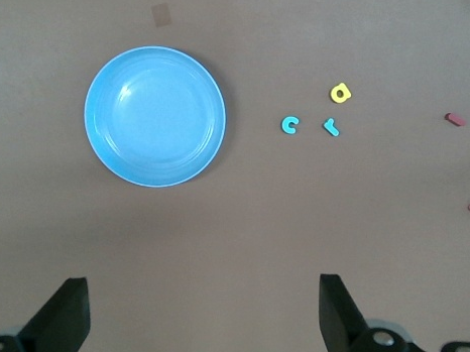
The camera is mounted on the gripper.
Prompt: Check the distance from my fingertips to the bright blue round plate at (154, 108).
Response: 42.4 centimetres

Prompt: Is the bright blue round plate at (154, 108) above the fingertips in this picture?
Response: yes

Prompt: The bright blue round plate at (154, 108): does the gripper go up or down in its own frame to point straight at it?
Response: up

